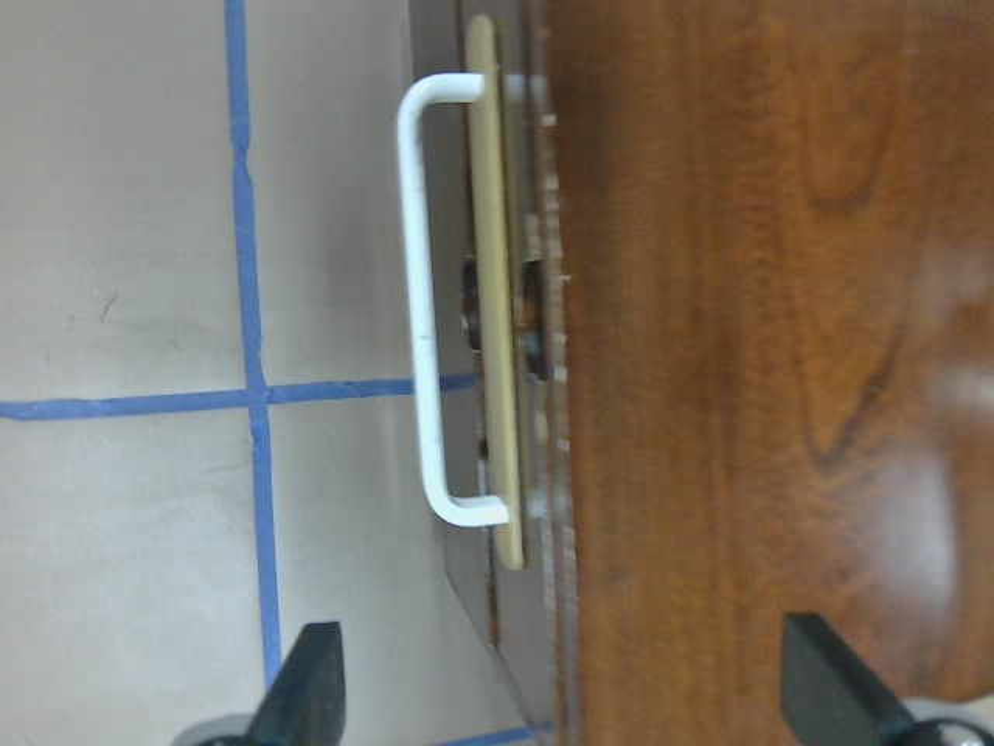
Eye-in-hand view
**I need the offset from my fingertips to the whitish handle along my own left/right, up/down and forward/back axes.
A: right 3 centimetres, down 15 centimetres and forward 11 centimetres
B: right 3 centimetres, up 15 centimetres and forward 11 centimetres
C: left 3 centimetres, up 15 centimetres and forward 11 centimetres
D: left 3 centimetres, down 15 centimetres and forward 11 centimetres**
C

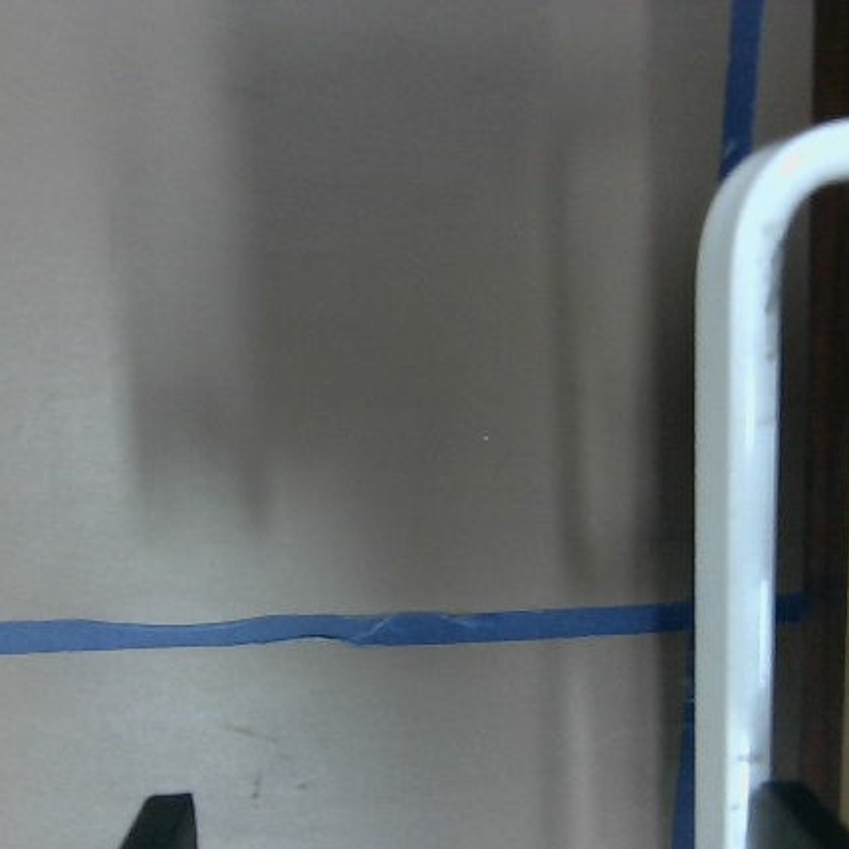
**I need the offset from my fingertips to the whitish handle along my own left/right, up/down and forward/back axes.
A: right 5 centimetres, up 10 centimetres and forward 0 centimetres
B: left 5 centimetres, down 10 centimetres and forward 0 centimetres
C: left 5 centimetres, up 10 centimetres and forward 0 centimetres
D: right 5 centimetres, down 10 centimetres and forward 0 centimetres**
A

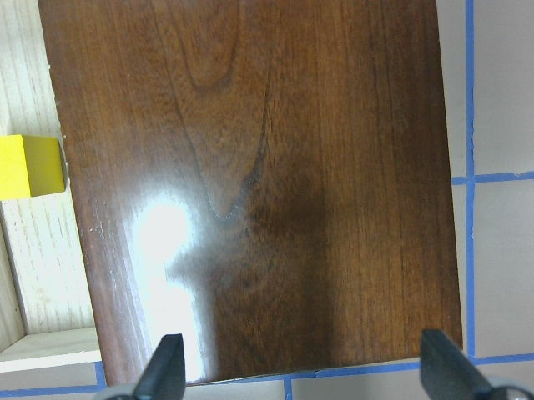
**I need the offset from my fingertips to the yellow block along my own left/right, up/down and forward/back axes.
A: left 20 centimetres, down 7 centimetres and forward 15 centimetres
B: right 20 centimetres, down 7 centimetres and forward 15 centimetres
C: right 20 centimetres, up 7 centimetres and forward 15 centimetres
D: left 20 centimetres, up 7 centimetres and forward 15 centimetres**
D

